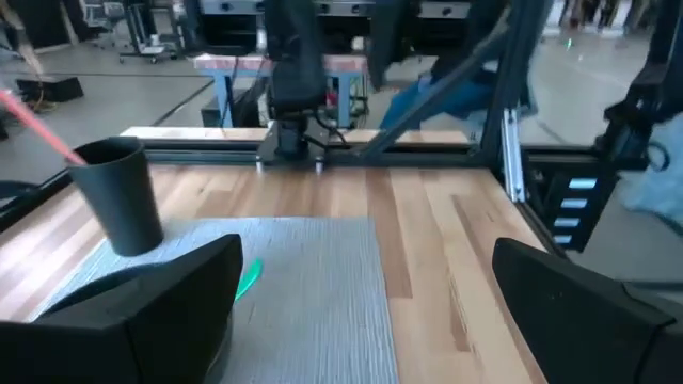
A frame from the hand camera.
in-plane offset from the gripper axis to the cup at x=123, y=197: 26 cm to the left, then 8 cm down
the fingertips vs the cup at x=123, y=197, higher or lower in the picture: lower
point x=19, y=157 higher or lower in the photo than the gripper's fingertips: higher
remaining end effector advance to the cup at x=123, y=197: 26 cm
